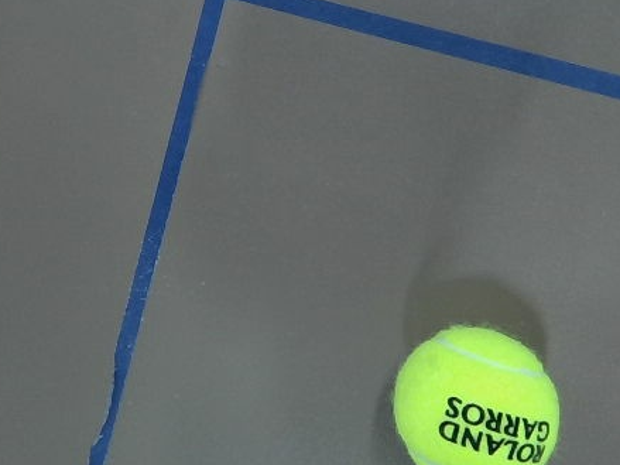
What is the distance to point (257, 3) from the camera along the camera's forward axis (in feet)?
1.025

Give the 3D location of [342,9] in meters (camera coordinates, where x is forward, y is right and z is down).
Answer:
(0.306, 0.016, -0.107)

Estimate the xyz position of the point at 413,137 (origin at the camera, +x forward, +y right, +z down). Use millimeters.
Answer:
(311, 49, -45)

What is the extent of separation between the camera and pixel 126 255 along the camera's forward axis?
1.132ft

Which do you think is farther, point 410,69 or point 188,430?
point 188,430

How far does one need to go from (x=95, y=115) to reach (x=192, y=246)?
0.281 ft

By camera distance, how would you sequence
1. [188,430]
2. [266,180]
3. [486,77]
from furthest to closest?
[188,430], [266,180], [486,77]

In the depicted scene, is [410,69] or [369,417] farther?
[369,417]

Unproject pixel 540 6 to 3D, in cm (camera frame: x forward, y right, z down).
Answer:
(29.2, 10.4, -10.2)

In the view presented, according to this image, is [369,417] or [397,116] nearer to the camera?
[397,116]

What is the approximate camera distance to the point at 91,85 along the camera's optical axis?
333 millimetres

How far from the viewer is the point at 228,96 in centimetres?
32.2

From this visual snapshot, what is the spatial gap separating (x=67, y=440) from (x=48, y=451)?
1.4cm

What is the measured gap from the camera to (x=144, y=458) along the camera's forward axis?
1.191ft

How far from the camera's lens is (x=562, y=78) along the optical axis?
0.296 metres

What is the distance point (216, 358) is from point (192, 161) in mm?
104

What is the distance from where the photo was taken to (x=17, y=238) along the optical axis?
1.160ft

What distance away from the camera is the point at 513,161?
0.306 metres

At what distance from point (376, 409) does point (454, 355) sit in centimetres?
7.6

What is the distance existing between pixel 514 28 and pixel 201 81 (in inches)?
5.99

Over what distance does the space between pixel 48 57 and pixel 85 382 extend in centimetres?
17.7

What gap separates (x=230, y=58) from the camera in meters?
0.319

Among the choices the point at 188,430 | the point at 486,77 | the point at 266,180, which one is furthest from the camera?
the point at 188,430
